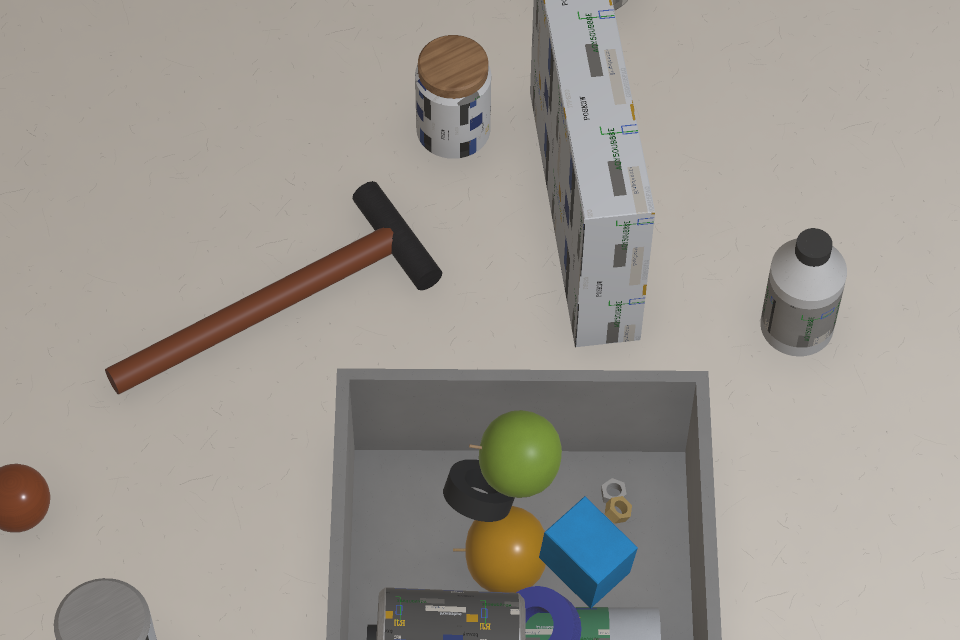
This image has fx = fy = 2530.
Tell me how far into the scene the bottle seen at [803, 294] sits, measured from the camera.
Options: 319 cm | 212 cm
212 cm
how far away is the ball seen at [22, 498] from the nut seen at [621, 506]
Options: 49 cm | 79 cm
49 cm
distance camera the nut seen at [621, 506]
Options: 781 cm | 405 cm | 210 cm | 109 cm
210 cm
